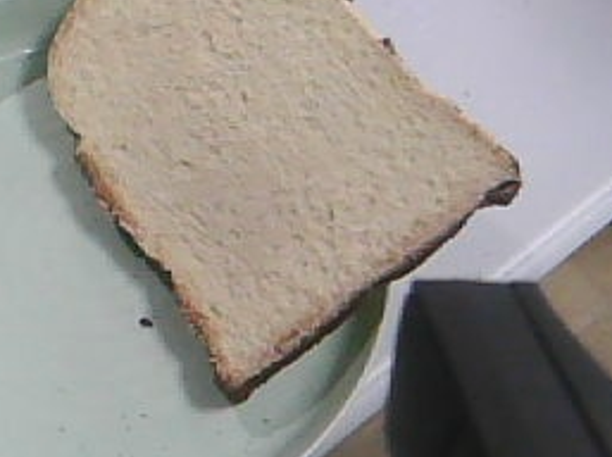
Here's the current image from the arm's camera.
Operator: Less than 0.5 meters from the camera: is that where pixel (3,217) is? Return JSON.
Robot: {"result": true}
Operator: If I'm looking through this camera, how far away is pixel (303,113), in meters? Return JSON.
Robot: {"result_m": 0.369}
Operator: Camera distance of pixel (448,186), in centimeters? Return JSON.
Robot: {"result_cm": 35.7}
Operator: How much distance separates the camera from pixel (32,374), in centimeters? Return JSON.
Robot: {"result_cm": 35.5}
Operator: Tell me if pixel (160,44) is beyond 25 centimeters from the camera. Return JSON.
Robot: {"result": true}
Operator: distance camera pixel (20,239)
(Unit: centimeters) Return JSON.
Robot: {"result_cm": 37.2}
